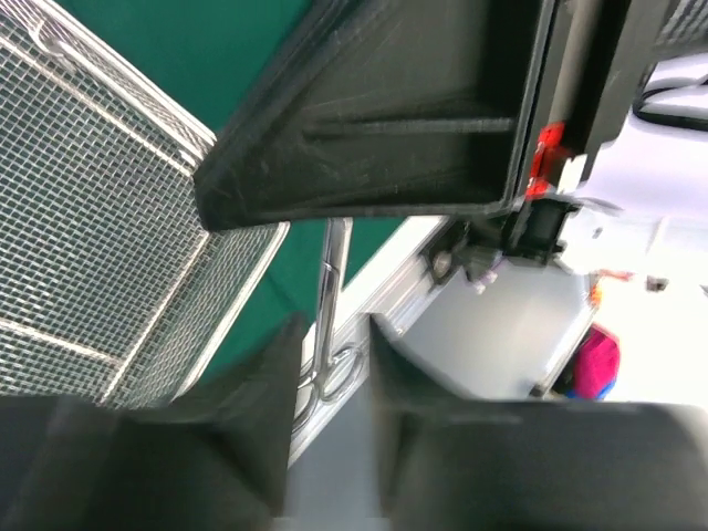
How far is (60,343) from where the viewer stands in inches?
11.90

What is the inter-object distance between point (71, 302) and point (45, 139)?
0.357 ft

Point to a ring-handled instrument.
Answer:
[328, 288]

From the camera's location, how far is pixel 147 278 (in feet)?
1.089

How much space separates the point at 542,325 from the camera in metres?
0.840

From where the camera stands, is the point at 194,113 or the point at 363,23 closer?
the point at 363,23

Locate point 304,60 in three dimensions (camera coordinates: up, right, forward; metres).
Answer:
(0.047, -0.011, 0.097)

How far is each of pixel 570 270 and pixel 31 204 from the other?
48.8cm

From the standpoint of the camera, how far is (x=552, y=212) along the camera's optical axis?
0.480m

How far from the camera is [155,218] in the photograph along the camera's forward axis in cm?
32.4

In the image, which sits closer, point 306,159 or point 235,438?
point 235,438

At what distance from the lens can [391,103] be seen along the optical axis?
4.18 inches

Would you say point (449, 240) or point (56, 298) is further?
point (449, 240)

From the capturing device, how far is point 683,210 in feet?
2.263

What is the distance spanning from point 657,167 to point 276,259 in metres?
0.634

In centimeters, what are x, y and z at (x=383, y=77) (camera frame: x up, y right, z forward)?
(4.6, 0.7, 10.3)

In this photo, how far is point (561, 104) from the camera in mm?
106

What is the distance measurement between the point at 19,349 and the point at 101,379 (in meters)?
0.059
